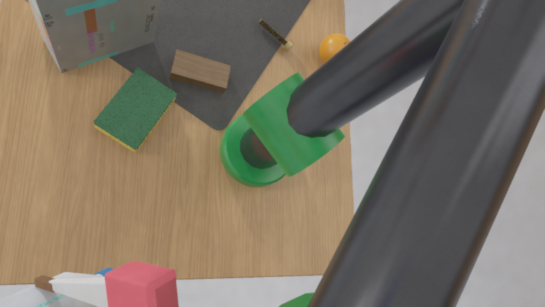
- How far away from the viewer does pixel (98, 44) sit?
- roughly 57.8 centimetres
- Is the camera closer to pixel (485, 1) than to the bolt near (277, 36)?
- yes
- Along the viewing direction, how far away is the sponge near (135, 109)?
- roughly 60.4 centimetres
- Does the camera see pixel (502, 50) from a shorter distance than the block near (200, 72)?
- yes
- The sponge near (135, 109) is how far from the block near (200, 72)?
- roughly 12.5 centimetres
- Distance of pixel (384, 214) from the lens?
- roughly 22.2 centimetres
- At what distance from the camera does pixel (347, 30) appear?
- roughly 176.4 centimetres
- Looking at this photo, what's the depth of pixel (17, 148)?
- roughly 56.1 centimetres
